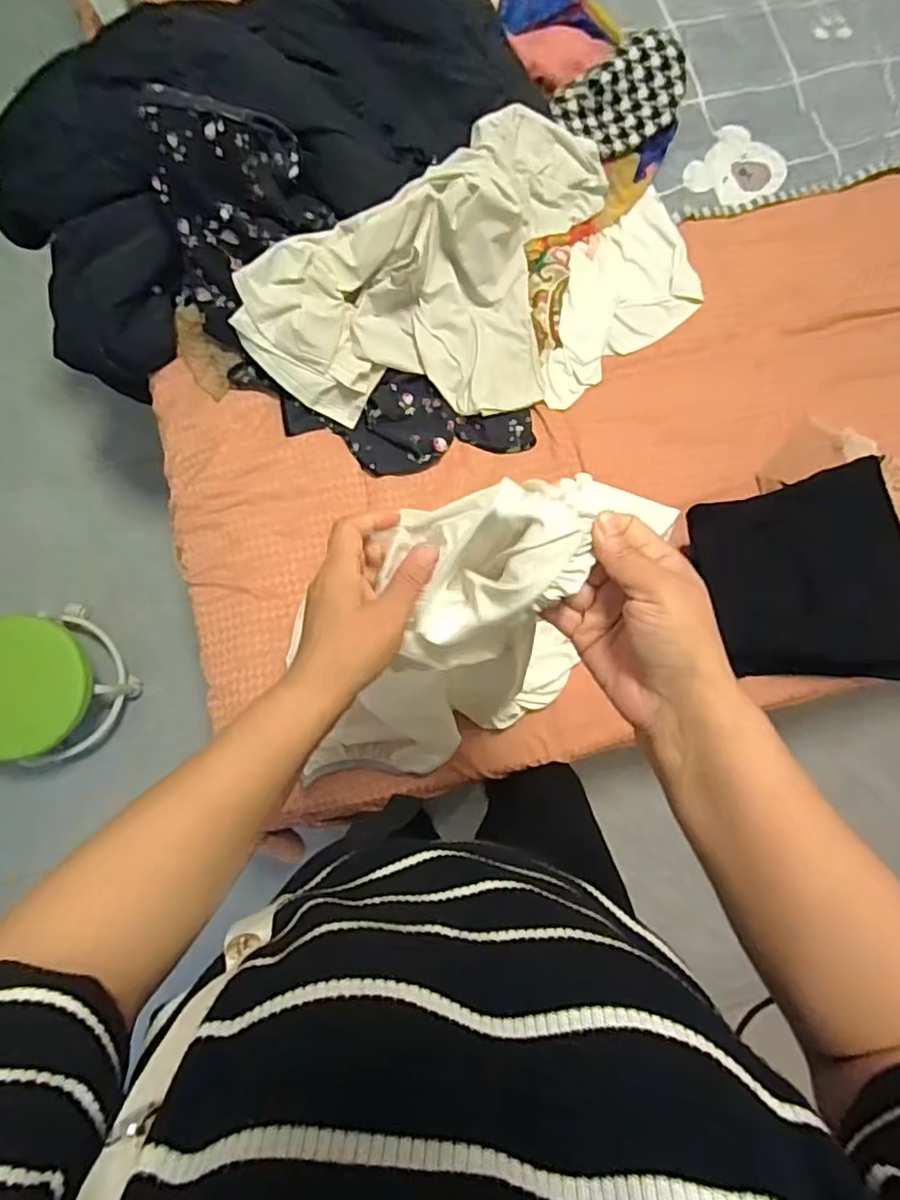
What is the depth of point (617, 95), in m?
0.818
